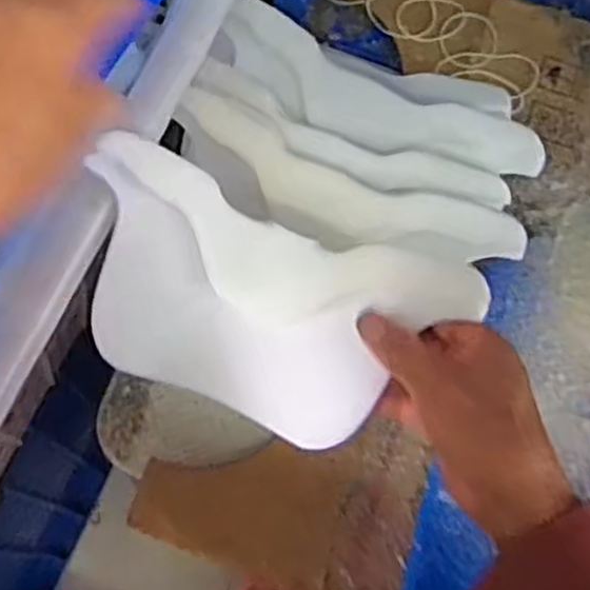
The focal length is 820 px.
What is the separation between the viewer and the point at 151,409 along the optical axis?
56.2 centimetres

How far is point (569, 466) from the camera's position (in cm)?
57.9

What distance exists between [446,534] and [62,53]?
40.3cm

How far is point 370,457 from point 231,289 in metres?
0.16

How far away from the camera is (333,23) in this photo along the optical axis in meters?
0.67

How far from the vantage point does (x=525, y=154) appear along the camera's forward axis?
57.6 cm

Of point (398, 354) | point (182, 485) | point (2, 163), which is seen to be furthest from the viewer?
point (182, 485)

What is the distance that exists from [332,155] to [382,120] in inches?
2.00

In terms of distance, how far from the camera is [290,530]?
540 millimetres

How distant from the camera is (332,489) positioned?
1.804 ft

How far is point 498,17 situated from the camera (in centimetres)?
66.5

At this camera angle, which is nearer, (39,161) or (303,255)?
(39,161)

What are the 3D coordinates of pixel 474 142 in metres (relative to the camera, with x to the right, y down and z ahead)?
(0.122, -0.105, 0.574)

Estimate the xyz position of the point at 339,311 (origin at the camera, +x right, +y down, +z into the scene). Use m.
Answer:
(0.025, 0.009, 0.491)

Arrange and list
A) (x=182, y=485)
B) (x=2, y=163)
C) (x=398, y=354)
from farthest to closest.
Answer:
1. (x=182, y=485)
2. (x=398, y=354)
3. (x=2, y=163)

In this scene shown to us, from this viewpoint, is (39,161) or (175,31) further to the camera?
(175,31)

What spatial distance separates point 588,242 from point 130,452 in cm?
35.7

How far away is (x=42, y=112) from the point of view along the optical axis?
0.27 metres

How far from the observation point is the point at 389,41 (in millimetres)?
663

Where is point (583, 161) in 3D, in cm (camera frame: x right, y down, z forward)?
(21.6, -10.3, 64.7)

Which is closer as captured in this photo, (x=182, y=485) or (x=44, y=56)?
(x=44, y=56)

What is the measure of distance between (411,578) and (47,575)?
0.65 m

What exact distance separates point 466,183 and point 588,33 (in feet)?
0.70
